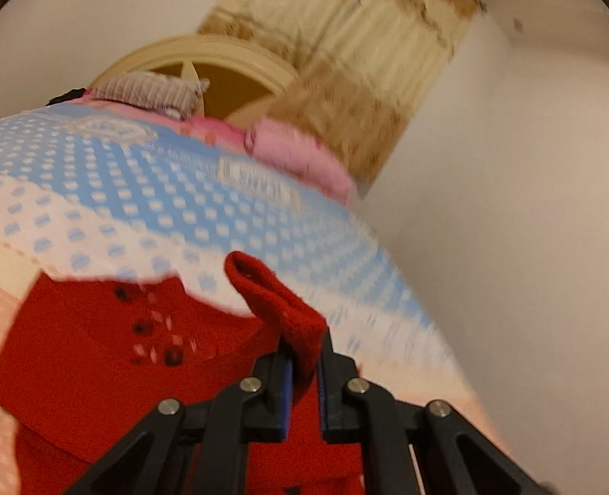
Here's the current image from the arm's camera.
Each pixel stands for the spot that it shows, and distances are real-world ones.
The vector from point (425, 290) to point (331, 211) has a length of 41 inches.
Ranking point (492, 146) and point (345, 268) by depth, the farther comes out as point (492, 146).
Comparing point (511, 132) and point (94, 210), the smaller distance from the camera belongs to point (94, 210).
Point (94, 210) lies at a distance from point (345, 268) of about 20 inches.
